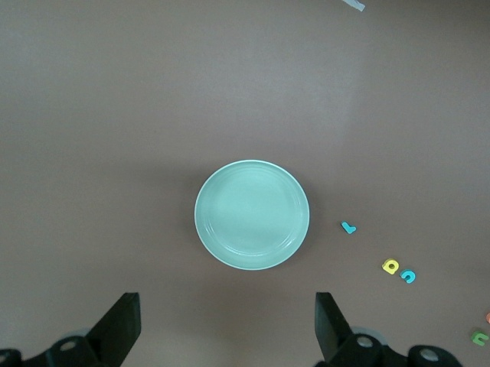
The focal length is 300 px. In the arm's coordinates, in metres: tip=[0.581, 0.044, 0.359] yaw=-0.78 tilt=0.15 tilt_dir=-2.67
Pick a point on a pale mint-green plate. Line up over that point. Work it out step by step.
Pale mint-green plate: at (253, 209)
Going straight down, the gripper lands at: (251, 175)
Gap right in the picture ≈ 0.002 m
Gap up in the picture ≈ -0.062 m
Picture right, in the arm's axes = (cos(yaw), sin(yaw)) = (cos(-0.78), sin(-0.78)) = (0.711, -0.703)
Picture up, in the arm's axes = (-sin(yaw), cos(yaw)) = (0.703, 0.711)
Move = gap right × picture right + gap up × picture up = 0.002 × (0.711, -0.703) + (-0.062) × (0.703, 0.711) = (-0.042, -0.045) m
Goal = tip + move = (0.581, 0.044) + (-0.042, -0.045) = (0.539, -0.001) m
Length of the move = √((-0.042)² + (-0.045)²) = 0.062 m
Lined up to begin with (within 0.02 m)? 0.062 ≥ 0.02, so no
